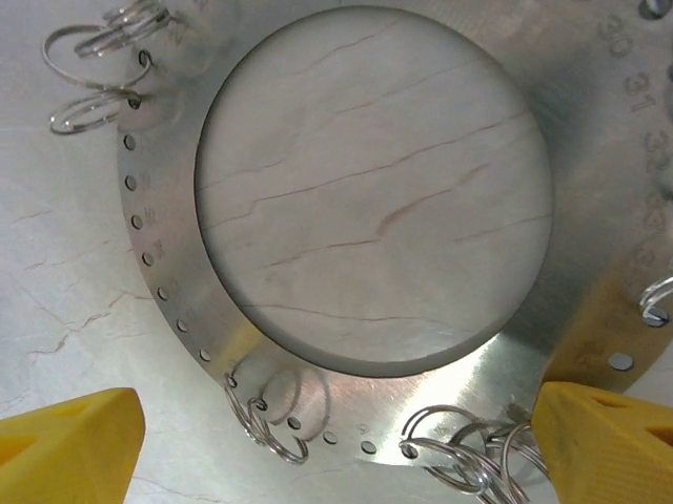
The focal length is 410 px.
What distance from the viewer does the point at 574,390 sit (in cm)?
8.3

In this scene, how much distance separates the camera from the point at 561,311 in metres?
0.089

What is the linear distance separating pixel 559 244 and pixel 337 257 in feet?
0.165

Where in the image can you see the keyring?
(481, 474)

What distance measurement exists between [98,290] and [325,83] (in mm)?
105

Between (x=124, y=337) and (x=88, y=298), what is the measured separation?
1.9 cm

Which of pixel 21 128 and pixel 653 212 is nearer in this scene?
pixel 653 212

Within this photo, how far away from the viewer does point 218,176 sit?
110mm

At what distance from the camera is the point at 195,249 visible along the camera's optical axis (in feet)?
0.393

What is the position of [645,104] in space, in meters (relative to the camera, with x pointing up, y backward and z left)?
(0.027, -0.074, -0.057)

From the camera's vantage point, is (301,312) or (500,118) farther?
(301,312)

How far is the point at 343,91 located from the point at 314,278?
1.83 inches

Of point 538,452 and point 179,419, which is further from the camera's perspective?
point 179,419

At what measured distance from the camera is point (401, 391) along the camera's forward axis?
0.109 metres

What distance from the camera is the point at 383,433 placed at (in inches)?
4.54

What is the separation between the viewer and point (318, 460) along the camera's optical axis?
0.419 feet

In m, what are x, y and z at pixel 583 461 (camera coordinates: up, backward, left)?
(-0.039, -0.077, -0.048)

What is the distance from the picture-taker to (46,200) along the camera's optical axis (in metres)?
0.136
